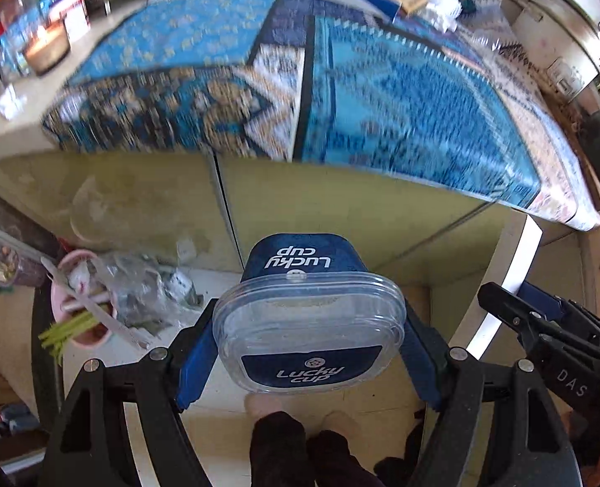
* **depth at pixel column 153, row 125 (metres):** 0.136
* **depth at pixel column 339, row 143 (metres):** 0.159
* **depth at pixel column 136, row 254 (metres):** 0.561
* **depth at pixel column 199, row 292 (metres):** 0.745
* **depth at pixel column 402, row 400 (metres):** 0.750
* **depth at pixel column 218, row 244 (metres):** 0.468
